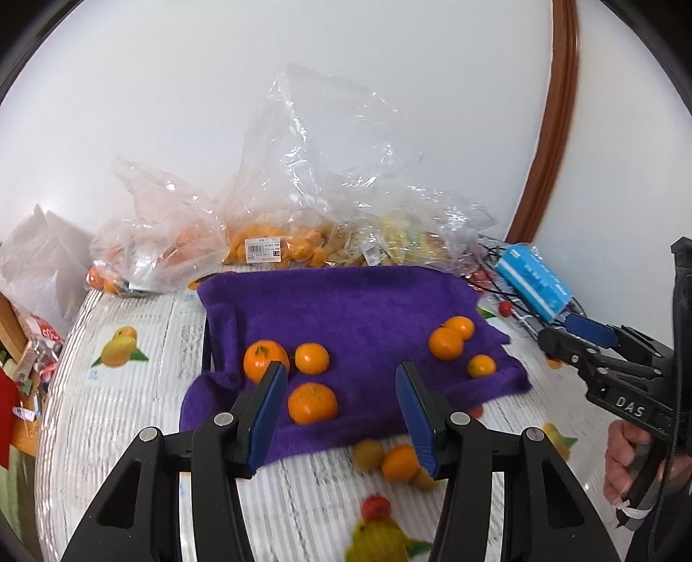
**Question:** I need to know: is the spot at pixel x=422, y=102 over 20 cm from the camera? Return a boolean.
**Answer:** True

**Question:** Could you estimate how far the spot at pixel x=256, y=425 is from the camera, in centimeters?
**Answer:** 7.6

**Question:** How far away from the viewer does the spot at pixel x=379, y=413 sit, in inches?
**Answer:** 8.0

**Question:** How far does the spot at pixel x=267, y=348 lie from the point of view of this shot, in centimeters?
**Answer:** 23.2

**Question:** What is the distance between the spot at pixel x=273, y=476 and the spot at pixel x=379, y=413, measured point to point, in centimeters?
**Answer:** 10.5

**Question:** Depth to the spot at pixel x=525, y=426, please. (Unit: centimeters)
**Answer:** 23.5

